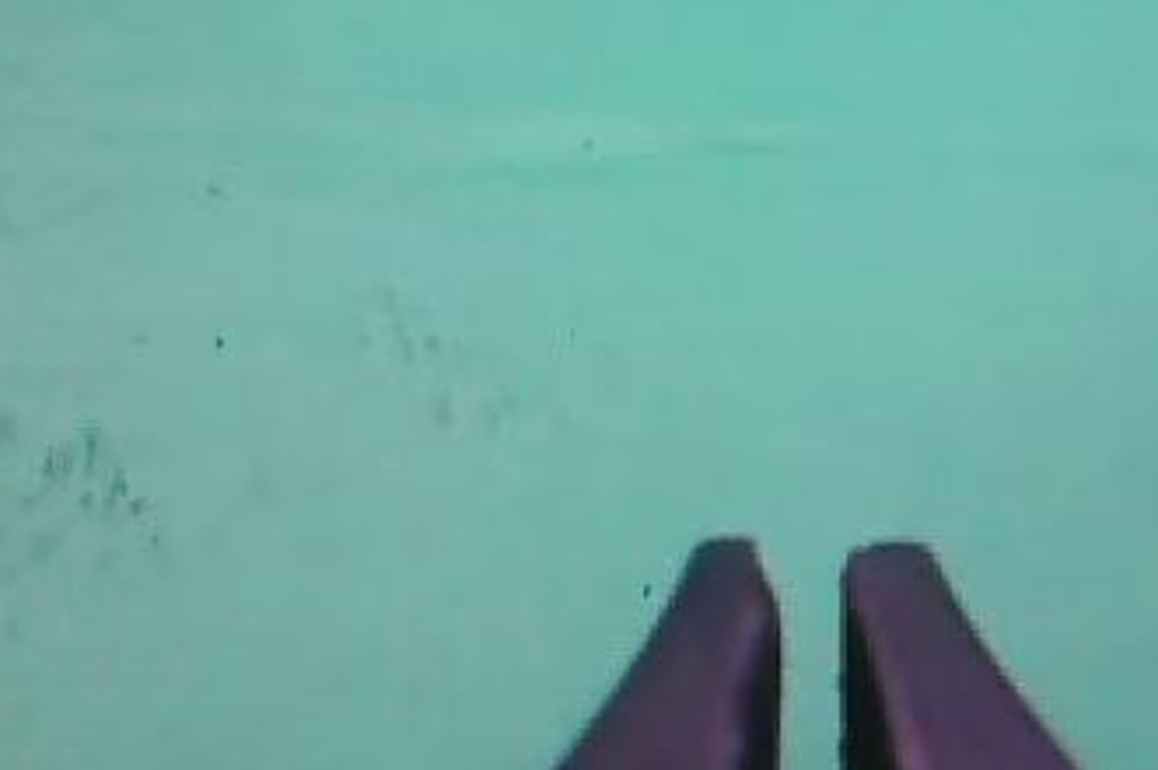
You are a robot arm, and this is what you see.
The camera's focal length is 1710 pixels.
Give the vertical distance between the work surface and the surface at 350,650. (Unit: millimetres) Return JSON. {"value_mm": 0}
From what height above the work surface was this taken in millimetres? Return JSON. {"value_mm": 236}
